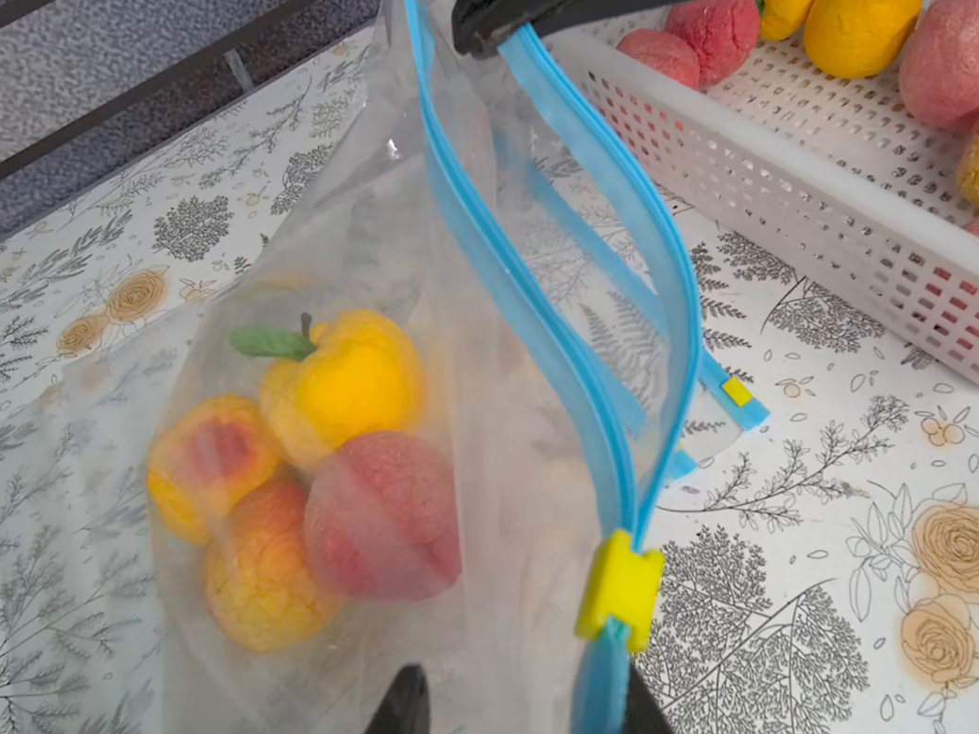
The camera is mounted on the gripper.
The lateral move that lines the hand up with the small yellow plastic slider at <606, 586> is 1.3 centimeters right.
